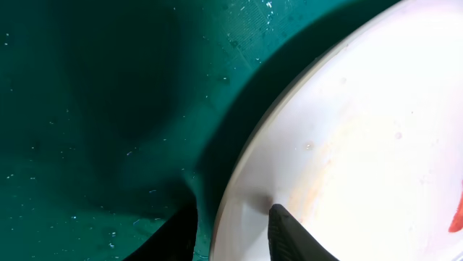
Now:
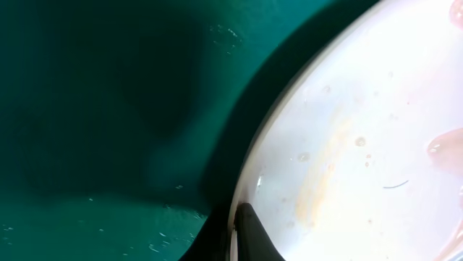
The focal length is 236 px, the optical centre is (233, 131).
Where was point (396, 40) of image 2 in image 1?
[448, 98]
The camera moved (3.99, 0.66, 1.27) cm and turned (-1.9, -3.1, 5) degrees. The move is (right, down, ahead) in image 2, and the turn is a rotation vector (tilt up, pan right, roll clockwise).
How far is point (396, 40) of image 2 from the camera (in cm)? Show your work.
Match in image 1: (448, 98)
Lens distortion: small
Without the rotation = (448, 98) rotated by (1.9, 3.1, -5) degrees = (470, 68)
Disparity in x = 470 − 396 = 74 px
Pixels from centre = 470 − 233 = 237 px
Depth = (focal length × move right − pixels from centre × move ahead) / disparity = (236 × 3.99 − 237 × 1.27) / 74 = (941.64 − 300.99) / 74 = 640.65 / 74 = 8.7 cm
